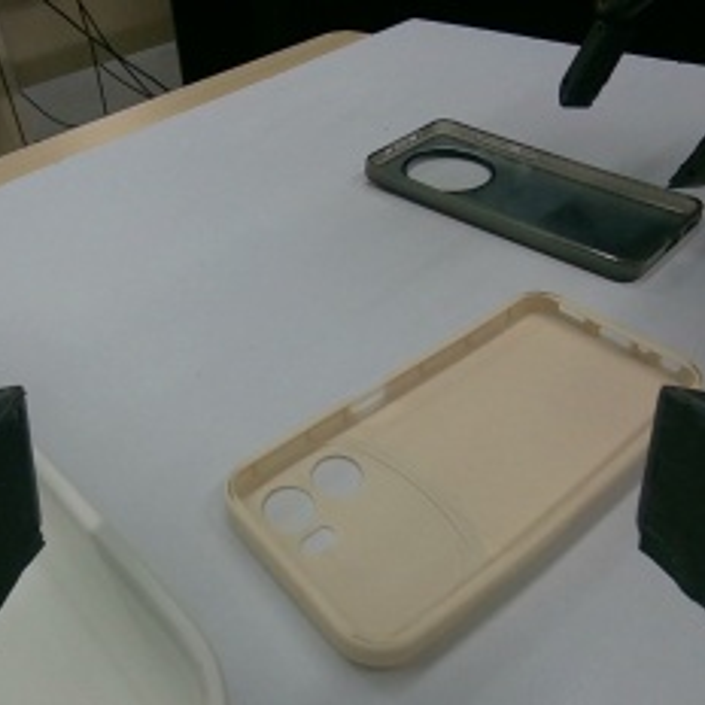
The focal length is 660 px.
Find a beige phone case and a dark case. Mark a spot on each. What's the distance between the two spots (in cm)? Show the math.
Beige phone case: pixel (463, 469), depth ≈ 22.0 cm
Dark case: pixel (536, 196), depth ≈ 35.3 cm
Offset in the image plane ≈ 14.7 cm
Depth offset = 35.3 − 22.0 = 13.3 cm
Straight-line distance = √(offset in the image plane² + depth offset²) = √(14.7² + 13.3²) = 19.8 cm
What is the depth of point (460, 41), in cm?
58.0
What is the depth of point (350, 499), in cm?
21.3
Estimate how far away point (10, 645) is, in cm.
18.2
